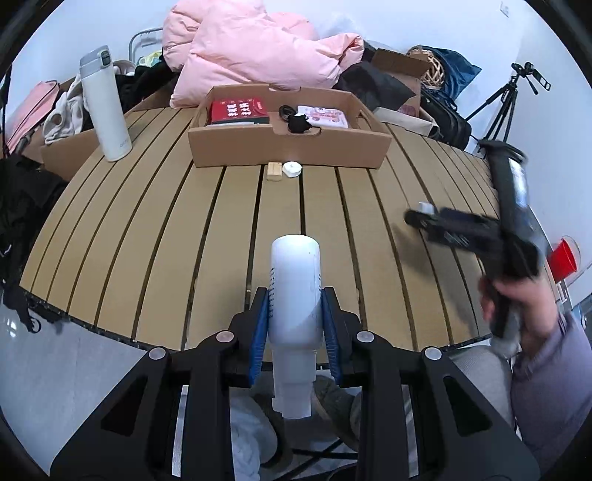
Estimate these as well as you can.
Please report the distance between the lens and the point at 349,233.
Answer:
Roughly 284 mm from the viewpoint.
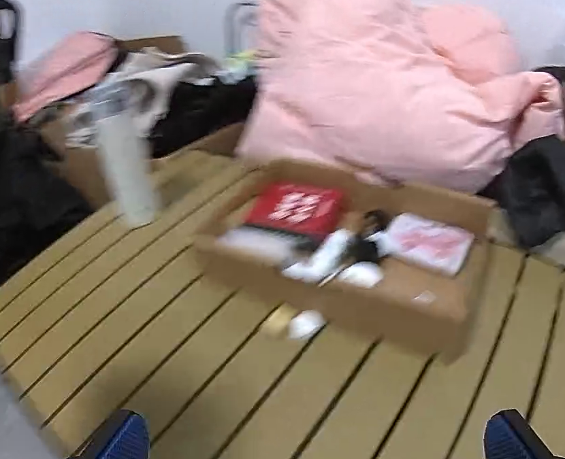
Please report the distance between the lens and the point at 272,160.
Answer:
Roughly 654 mm from the viewpoint.
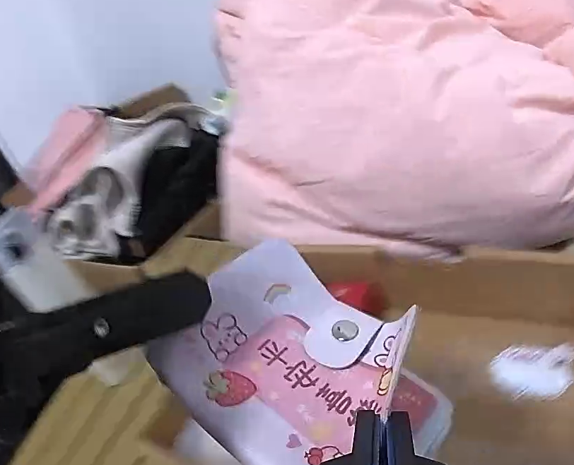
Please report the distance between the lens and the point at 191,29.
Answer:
Roughly 1073 mm from the viewpoint.
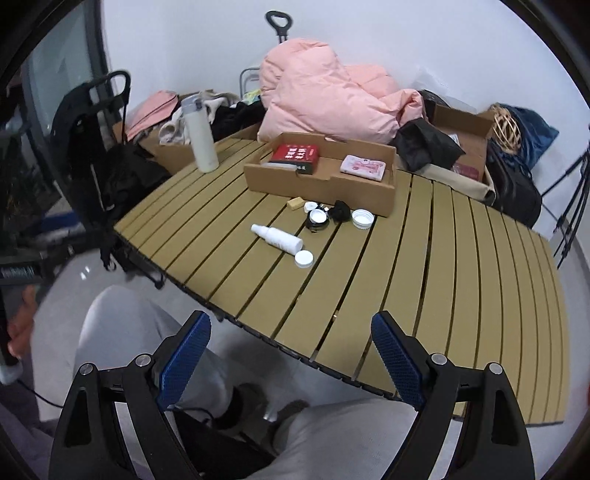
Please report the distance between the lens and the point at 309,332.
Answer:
Roughly 282 mm from the viewpoint.
